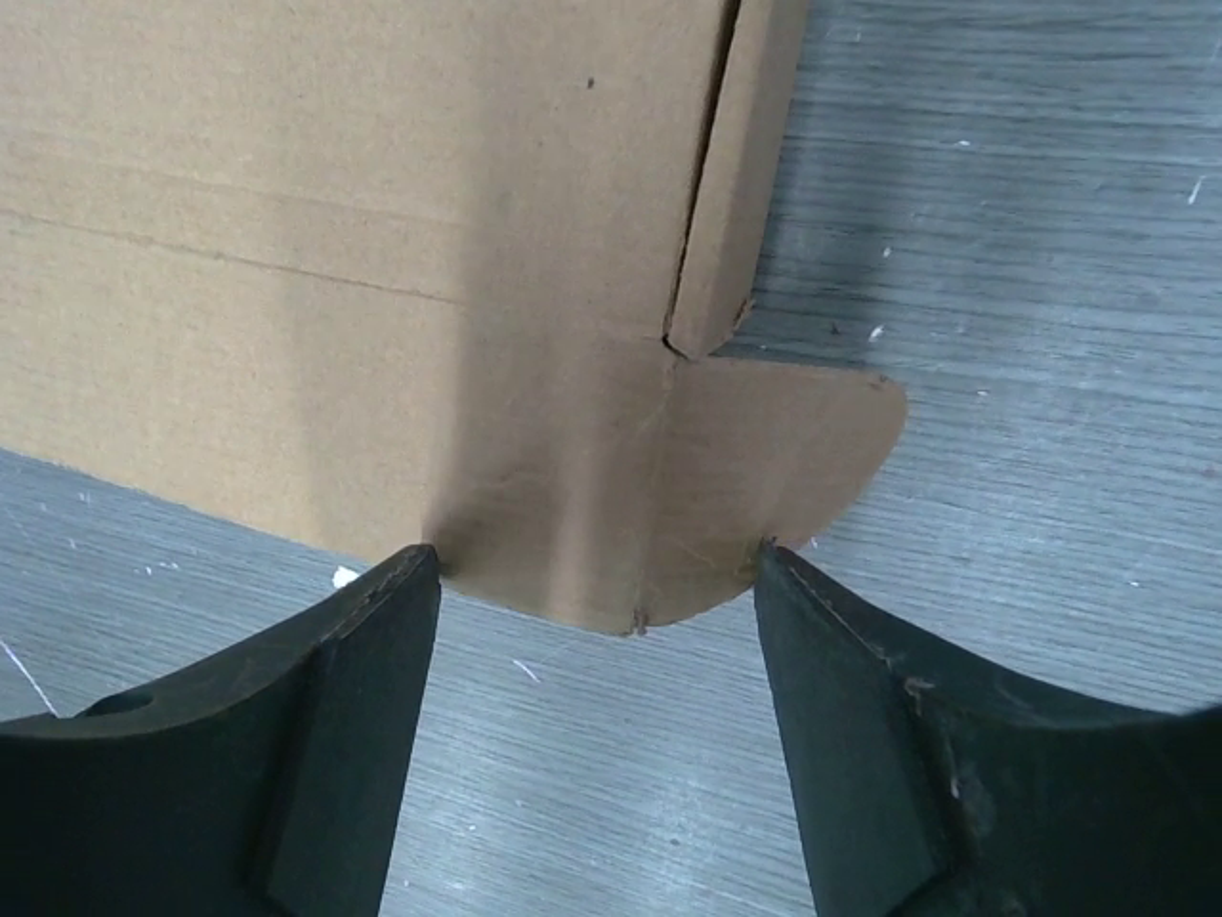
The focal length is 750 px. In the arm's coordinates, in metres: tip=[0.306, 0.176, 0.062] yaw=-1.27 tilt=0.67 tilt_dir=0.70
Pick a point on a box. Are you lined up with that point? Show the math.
Box: at (371, 276)
Spot straight below the gripper: (589, 556)
Offset right in the picture: about -0.036 m
Offset up in the picture: about 0.055 m
Picture right, in the arm's axes = (cos(yaw), sin(yaw)) = (cos(-1.27), sin(-1.27)) = (0.296, -0.955)
Picture up, in the arm's axes = (-sin(yaw), cos(yaw)) = (0.955, 0.296)
Move = offset right * picture right + offset up * picture up = -0.036 * (0.296, -0.955) + 0.055 * (0.955, 0.296) = (0.042, 0.051) m
New position = tip + move = (0.306, 0.176) + (0.042, 0.051) = (0.348, 0.227) m
Distance to move = sqrt(0.042^2 + 0.051^2) = 0.066 m
Lined up (within 0.02 m)? 0.066 >= 0.02, so no
